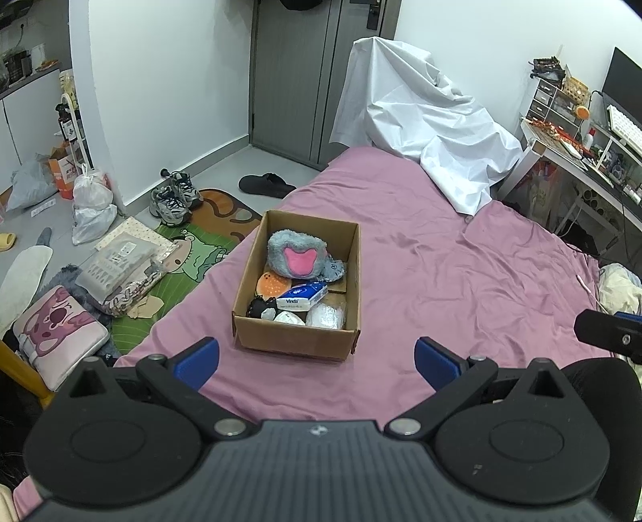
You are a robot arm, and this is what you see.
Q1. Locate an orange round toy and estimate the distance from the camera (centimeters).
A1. (273, 284), 44 cm

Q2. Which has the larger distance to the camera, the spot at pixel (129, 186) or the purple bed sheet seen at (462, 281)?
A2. the spot at pixel (129, 186)

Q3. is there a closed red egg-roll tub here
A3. no

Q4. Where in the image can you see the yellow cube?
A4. not in this picture

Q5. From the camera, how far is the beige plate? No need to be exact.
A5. not in frame

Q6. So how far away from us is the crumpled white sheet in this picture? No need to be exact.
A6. 84 cm

